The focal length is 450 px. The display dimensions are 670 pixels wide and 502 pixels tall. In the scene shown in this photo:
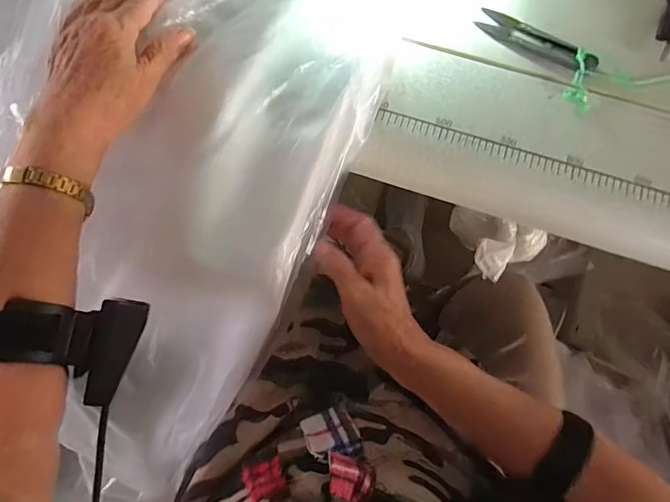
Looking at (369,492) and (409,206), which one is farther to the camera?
(409,206)

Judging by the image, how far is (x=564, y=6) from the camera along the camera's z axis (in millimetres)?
356

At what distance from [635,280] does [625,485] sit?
0.669m

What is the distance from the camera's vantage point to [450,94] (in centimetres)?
34.1

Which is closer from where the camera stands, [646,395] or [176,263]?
[176,263]

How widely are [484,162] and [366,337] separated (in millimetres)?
158

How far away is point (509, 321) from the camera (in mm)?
519

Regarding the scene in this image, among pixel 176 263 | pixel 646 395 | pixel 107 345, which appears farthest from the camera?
pixel 646 395

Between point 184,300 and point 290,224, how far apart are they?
0.099 metres

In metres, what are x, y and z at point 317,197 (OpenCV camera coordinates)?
(-0.012, -0.038, 0.317)

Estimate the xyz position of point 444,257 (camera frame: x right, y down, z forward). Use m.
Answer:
(0.221, 0.013, 0.903)

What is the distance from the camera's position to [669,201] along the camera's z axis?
315 mm

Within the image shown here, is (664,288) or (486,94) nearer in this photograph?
(486,94)

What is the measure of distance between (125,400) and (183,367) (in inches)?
1.84

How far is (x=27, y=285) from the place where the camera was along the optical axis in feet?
0.867

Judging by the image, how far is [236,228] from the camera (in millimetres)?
320

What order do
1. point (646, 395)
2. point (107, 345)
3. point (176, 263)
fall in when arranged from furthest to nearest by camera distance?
point (646, 395) → point (176, 263) → point (107, 345)

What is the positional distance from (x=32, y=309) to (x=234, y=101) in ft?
0.609

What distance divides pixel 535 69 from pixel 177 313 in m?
0.329

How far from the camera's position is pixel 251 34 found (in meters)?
0.337

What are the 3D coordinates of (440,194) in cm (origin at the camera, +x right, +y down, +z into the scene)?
(8.2, -4.4, 34.6)

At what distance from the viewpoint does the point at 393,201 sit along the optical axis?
884 millimetres

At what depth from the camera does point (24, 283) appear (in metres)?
0.263
